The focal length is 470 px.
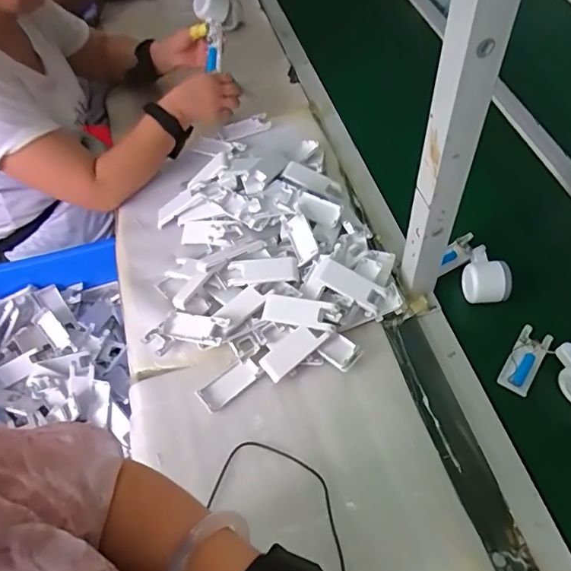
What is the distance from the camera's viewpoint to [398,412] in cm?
59.6

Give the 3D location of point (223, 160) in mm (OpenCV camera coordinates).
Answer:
(-99, -201, 784)

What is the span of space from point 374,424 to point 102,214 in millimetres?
643

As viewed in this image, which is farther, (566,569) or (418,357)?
(418,357)

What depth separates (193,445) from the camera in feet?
1.92

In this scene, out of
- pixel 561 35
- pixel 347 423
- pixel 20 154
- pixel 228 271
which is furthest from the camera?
pixel 561 35

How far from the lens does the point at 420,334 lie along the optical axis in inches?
25.83

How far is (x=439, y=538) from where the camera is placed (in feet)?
1.66

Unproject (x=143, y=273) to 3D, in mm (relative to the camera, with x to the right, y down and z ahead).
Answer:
(-233, -19, 787)

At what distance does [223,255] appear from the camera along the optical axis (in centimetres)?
69.5

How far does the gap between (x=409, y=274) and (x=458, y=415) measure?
0.20 metres

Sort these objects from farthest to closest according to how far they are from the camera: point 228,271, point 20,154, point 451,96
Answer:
1. point 20,154
2. point 228,271
3. point 451,96

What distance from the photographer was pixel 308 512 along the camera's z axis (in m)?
0.54

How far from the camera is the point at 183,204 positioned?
775 millimetres

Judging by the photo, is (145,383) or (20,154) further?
(20,154)

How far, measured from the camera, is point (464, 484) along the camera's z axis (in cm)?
54.0

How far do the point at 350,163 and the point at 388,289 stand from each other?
1.163 feet

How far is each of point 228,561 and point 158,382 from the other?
1.116 feet

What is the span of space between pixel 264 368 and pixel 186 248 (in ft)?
0.86

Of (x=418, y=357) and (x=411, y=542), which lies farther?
(x=418, y=357)

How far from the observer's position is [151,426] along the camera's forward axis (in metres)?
0.60

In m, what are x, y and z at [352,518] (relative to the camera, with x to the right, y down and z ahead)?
(0.078, 0.273, 0.531)

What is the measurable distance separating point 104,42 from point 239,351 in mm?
714
